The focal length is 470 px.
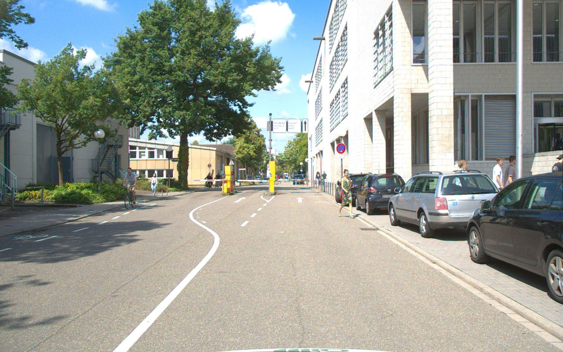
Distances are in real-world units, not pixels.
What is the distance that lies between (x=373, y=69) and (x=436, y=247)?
18944 millimetres

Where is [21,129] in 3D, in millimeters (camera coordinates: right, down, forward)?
(-17262, -2740, 30914)

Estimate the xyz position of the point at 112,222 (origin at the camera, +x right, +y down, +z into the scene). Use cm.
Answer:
(-584, 158, 1589)

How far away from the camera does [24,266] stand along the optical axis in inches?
317

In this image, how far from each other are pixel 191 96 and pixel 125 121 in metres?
6.79

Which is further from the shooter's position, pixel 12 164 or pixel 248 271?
pixel 12 164

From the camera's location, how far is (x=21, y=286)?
6523mm

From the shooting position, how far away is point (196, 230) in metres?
12.9

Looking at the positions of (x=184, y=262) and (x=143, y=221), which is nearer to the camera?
(x=184, y=262)

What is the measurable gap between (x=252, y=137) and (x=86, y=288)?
72.4 m

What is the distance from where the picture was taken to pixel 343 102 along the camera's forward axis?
41275 millimetres

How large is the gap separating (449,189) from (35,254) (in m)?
8.92

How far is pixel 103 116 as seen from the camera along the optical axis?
27449mm

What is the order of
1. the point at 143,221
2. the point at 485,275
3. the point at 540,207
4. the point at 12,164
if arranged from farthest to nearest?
the point at 12,164 > the point at 143,221 > the point at 485,275 > the point at 540,207

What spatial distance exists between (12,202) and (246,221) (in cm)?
1562

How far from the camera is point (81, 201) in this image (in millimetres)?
24597

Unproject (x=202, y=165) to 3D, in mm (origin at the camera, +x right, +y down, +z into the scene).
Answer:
(-11322, -961, 64080)

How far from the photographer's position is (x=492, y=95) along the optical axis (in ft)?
70.7

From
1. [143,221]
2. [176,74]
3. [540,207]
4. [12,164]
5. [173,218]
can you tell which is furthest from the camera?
[176,74]

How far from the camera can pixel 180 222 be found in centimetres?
1530

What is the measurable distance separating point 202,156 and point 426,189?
180ft

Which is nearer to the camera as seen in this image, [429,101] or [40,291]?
[40,291]

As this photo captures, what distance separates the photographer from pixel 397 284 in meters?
6.69
